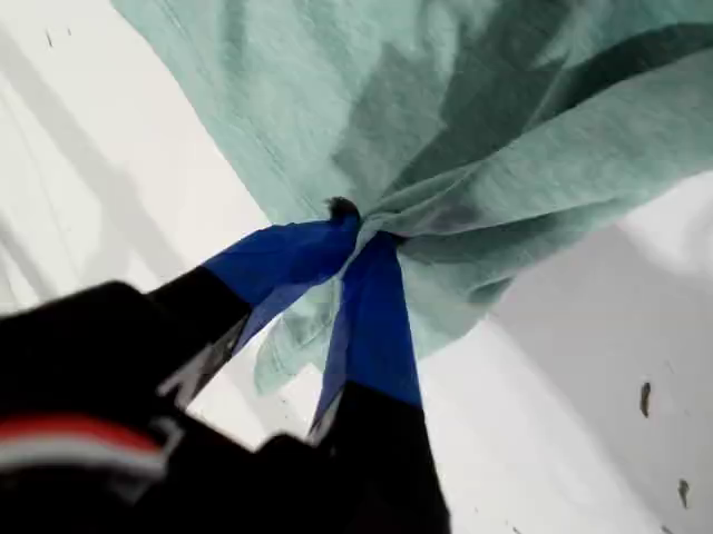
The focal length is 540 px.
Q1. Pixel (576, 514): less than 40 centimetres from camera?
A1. yes

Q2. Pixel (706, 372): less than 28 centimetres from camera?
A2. yes

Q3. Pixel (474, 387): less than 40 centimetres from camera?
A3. yes

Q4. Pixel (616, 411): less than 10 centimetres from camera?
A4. no

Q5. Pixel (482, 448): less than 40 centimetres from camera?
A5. yes

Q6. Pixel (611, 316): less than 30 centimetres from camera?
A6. yes

